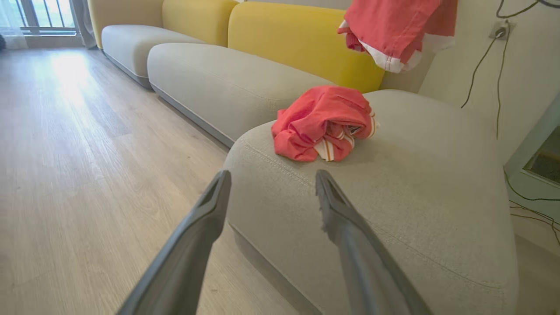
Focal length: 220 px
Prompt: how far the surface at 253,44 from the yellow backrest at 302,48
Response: Straight line: 17.0 inches.

